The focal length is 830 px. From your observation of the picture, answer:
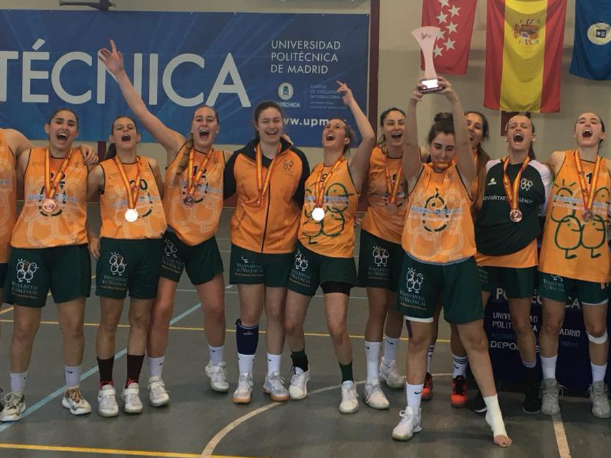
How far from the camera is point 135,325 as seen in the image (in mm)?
5231

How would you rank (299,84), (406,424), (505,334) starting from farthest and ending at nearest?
(299,84), (505,334), (406,424)

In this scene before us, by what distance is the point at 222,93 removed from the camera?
1583 centimetres

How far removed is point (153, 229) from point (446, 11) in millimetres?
10797

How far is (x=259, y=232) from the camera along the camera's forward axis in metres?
5.30

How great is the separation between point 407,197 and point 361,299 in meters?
3.90

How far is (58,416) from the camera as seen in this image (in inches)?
205

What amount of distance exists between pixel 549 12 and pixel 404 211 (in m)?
10.4

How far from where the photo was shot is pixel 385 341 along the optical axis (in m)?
5.82

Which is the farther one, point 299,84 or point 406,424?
point 299,84

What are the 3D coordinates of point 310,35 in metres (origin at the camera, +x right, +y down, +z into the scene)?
(0.10, -3.65, 15.47)

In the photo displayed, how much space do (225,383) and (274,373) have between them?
40 cm

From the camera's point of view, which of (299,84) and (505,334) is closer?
(505,334)

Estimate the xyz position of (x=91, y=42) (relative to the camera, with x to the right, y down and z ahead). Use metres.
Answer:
(-4.11, -3.60, 16.03)

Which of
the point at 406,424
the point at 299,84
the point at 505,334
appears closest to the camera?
the point at 406,424

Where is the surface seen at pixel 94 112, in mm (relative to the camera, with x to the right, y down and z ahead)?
(-4056, -2255, 16173)

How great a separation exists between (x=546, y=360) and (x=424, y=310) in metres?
1.10

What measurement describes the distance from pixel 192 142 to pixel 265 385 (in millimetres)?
1644

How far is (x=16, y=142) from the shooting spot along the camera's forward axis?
5.08m

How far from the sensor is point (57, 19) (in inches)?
635

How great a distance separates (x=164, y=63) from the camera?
1596 centimetres

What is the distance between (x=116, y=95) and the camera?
1606 cm

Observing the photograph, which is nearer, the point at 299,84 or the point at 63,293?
the point at 63,293
